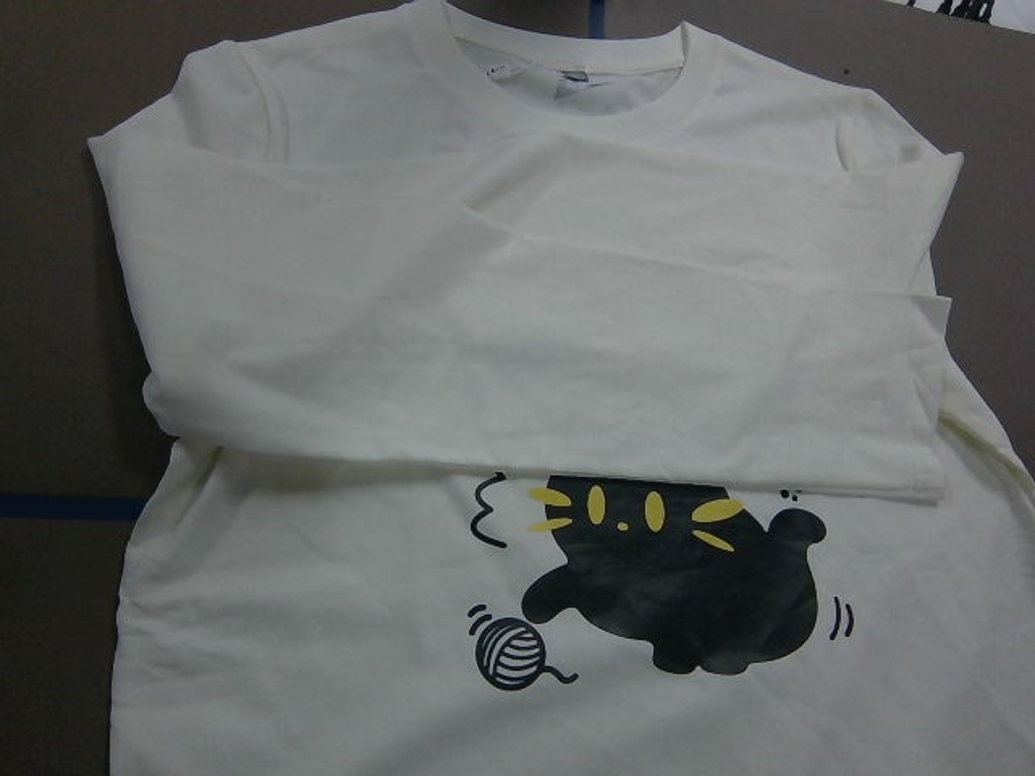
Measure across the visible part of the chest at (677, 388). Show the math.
True size ≈ 45.3 cm
Edges: (146, 388), (974, 388)
Size in pixels = 974 − 146 = 828 px
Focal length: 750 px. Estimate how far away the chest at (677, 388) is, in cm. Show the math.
Distance from the camera = focal length × true size ÷ size in pixels = 750 × 45.3 ÷ 828 = 41.0 cm
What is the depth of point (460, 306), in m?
0.391
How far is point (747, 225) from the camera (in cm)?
45.7
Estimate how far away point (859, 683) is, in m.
0.367
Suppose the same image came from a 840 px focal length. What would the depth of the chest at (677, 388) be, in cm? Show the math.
Distance from the camera = focal length × true size ÷ size in pixels = 840 × 45.3 ÷ 828 = 46.0 cm
